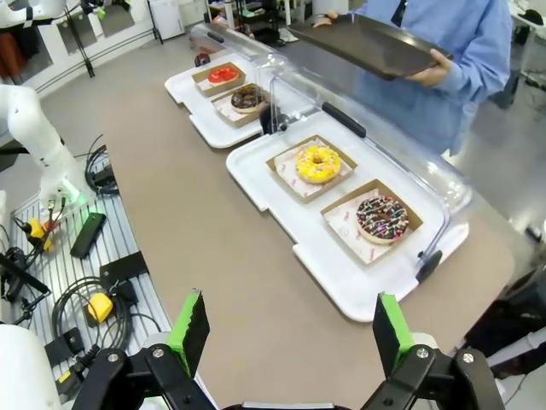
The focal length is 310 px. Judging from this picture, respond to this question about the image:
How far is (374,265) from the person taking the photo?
1.653 feet

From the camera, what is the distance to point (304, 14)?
3430 mm

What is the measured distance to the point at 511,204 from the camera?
62.61 inches

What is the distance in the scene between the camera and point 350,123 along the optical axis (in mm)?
430

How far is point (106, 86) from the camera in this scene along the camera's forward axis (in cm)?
296.1

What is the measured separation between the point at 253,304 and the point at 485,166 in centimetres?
205.0

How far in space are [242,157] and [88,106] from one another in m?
2.981

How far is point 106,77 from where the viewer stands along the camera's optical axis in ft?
10.285

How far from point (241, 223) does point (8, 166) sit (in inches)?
128.61

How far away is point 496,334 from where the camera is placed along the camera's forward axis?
883mm

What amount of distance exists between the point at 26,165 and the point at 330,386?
3.201m

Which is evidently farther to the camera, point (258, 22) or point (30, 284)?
point (258, 22)

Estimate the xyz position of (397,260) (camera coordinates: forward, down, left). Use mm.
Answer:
(501, 85, -214)

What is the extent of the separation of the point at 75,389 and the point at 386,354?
714 mm

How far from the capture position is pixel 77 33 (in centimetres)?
295.8

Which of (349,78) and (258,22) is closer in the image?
(349,78)

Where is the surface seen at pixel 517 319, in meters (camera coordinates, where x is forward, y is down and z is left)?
(0.788, 0.372, -0.847)

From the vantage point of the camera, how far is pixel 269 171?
0.655 meters

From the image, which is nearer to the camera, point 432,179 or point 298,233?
point 432,179

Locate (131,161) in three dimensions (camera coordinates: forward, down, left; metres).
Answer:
(0.740, -0.130, 0.368)

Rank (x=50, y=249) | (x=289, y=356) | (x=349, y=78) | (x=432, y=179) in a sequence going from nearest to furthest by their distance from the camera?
(x=432, y=179)
(x=289, y=356)
(x=50, y=249)
(x=349, y=78)

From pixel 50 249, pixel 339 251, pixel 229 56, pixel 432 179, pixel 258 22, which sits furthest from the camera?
pixel 258 22

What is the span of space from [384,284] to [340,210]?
0.162 m
